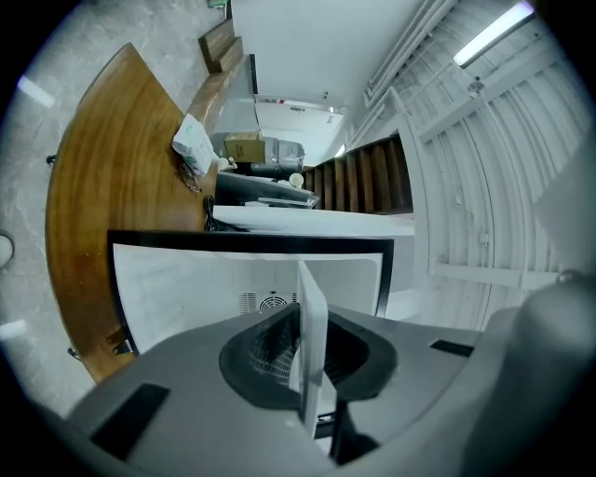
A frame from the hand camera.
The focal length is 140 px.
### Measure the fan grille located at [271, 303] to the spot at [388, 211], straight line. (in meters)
2.12

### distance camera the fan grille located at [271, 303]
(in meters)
0.37

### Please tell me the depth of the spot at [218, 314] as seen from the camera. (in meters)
0.35

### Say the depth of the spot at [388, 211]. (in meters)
1.87

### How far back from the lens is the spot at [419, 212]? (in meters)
1.40

